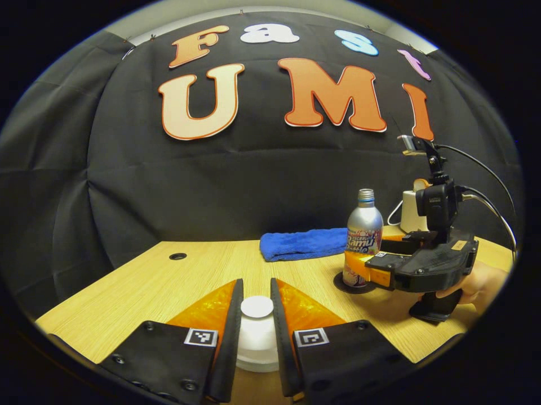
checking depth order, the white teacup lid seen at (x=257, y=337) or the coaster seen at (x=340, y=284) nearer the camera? the white teacup lid
